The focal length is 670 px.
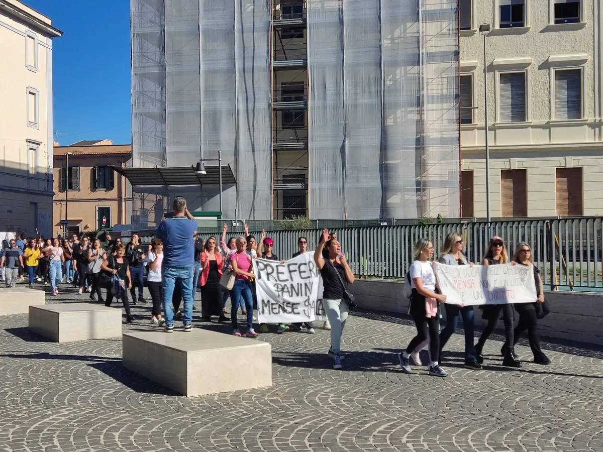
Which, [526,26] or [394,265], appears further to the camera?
[526,26]

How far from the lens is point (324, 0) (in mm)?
34594

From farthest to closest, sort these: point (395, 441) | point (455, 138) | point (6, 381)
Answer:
point (455, 138) > point (6, 381) > point (395, 441)

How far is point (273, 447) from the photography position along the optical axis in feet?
17.7

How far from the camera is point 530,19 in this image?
34.8m

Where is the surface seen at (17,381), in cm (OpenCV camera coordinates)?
(-341, 187, 809)

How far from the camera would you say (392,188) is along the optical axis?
33.1 metres

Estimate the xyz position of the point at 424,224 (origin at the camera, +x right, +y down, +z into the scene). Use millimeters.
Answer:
(2751, -28, 15016)

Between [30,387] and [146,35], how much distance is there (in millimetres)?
30983

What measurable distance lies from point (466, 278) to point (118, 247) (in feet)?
30.4

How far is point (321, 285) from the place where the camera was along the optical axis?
11.8 m

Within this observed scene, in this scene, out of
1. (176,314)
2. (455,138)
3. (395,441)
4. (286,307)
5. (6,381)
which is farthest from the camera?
(455,138)

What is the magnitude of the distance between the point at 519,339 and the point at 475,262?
85.0 inches

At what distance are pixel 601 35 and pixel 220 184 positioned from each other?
67.8ft

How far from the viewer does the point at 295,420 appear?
6230 mm

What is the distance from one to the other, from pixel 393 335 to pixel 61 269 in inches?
522

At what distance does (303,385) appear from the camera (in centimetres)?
776

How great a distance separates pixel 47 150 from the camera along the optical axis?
149 feet

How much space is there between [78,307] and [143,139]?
24473mm

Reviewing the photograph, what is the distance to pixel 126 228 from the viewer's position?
107 ft

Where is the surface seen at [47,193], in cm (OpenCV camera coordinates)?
(-1692, -219, 4484)

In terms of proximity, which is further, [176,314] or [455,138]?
[455,138]

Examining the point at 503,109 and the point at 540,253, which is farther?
the point at 503,109
